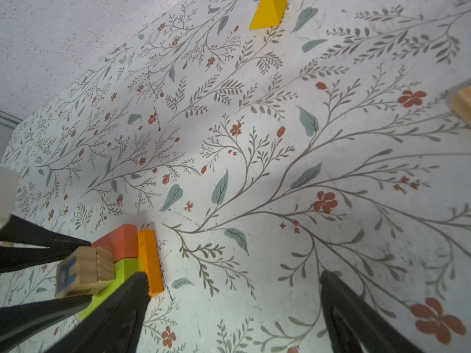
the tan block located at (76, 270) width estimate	1.4 inches.
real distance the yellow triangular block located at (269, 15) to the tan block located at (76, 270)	11.5 inches.
